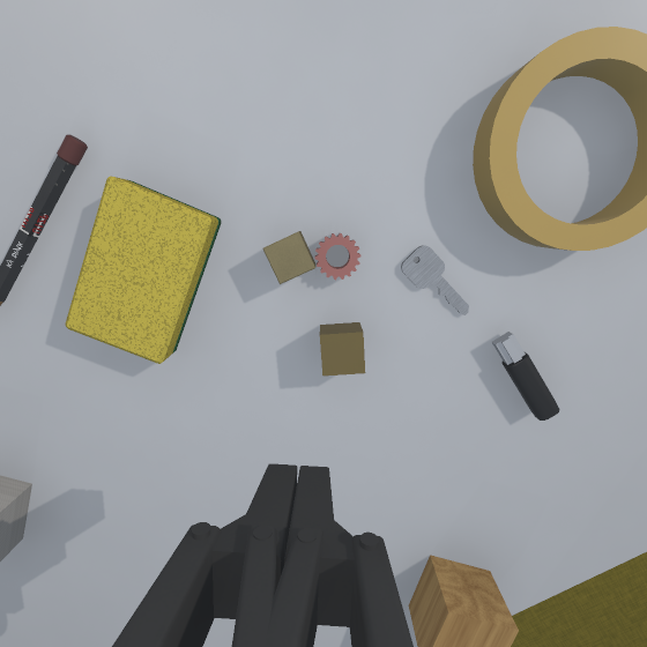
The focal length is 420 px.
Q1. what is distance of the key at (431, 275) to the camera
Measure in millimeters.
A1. About 241 millimeters from the camera.

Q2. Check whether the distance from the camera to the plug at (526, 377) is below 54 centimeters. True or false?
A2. true

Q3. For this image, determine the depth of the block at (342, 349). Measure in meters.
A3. I'd estimate 0.230 meters.

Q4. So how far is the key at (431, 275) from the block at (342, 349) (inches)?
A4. ~2.6 inches

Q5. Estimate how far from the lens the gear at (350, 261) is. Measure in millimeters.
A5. Roughly 233 millimeters.

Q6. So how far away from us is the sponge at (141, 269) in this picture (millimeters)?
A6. 220 millimeters.

